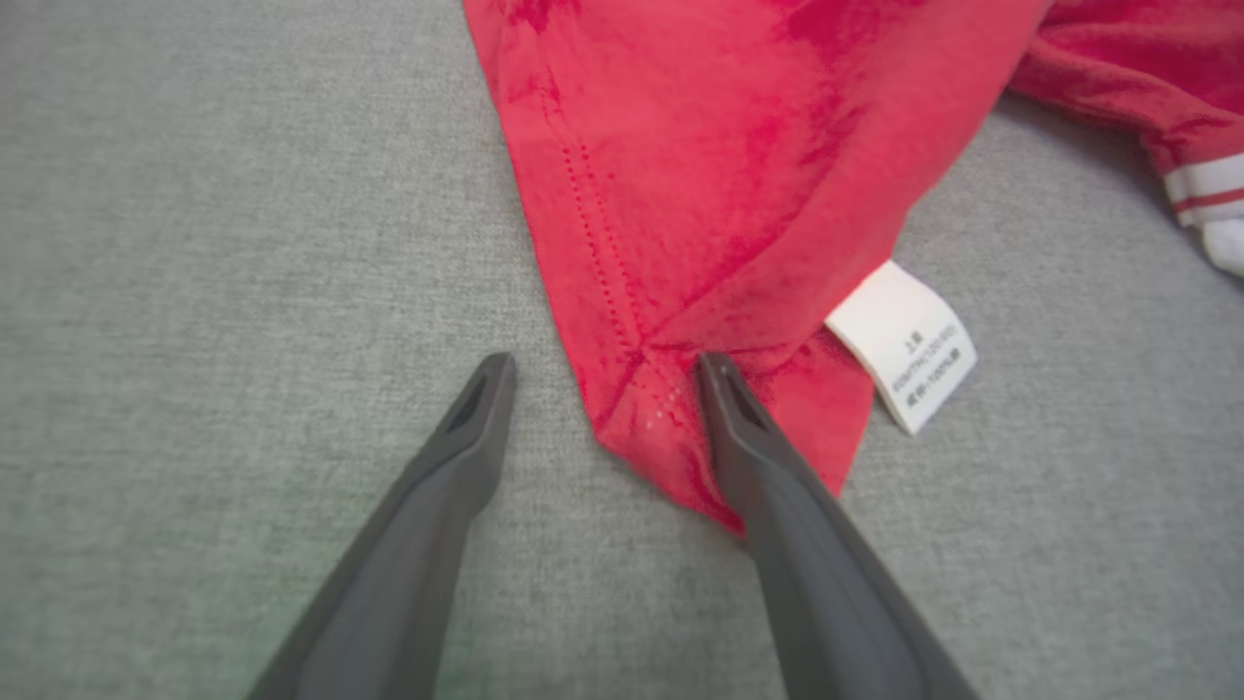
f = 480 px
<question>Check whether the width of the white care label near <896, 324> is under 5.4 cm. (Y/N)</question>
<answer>Y.</answer>
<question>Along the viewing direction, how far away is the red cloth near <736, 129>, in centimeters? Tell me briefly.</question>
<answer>Estimated at 13.3 cm.</answer>
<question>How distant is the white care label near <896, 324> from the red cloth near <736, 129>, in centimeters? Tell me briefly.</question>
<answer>Close to 6.9 cm.</answer>
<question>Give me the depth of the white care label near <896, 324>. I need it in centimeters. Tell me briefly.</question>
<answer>Close to 10.4 cm.</answer>
